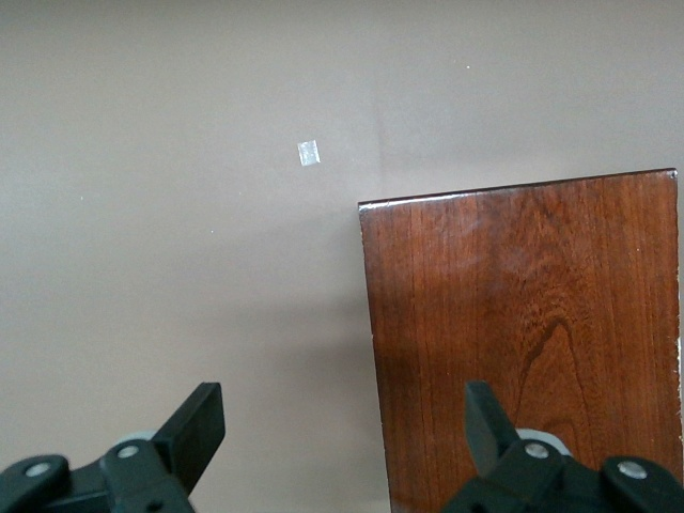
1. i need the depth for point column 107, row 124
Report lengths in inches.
Roughly 21.3in from the viewpoint.
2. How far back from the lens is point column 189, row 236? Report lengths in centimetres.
Maybe 55.5cm.
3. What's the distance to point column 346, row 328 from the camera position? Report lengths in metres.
It's about 0.562m away.
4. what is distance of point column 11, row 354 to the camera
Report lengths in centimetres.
I'd estimate 58.2cm.
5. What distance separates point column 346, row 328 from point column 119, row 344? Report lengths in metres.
Roughly 0.320m in a straight line.
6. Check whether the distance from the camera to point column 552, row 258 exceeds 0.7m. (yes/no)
no
